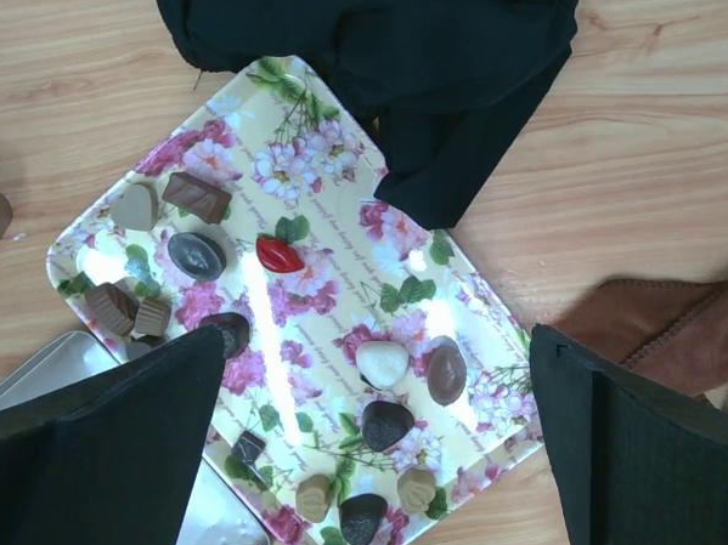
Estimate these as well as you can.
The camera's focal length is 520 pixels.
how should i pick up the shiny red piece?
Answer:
grip it gently by its sides with light pressure so you don't squash or scratch it.
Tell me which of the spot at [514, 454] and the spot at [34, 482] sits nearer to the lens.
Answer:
The spot at [34, 482]
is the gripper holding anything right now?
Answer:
no, the jaws are open and not holding anything.
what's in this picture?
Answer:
a floral tray with a bunch of chocolate-like pieces scattered on it sits on a wood-grain surface, with dark fabric at the top, something brown and leathery on the right, and the gripper's open black jaws at the bottom.
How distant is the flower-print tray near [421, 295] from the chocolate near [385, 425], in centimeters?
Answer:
8.5 centimetres
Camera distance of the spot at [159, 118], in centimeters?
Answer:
33.8 centimetres
